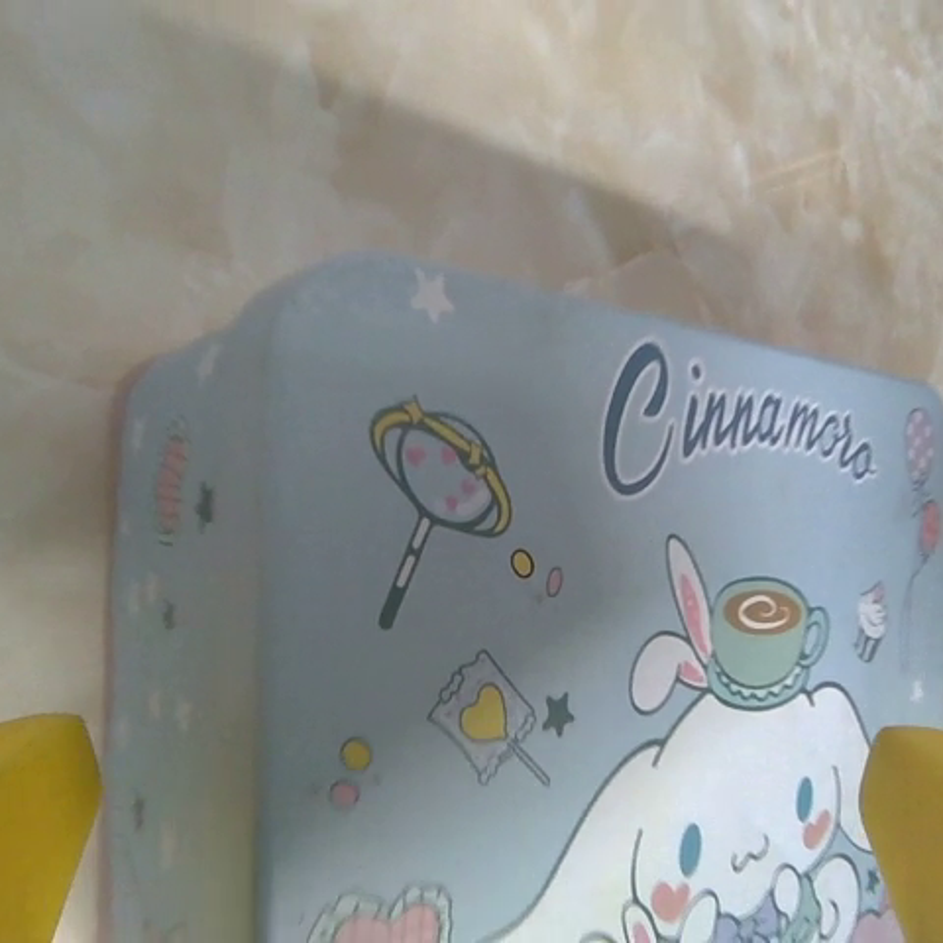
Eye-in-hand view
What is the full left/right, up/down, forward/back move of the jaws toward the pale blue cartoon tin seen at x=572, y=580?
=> right by 0.012m, up by 0.014m, forward by 0.019m
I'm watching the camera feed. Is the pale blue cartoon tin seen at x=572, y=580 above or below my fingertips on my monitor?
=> above
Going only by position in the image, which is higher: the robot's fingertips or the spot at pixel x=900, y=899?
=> the robot's fingertips
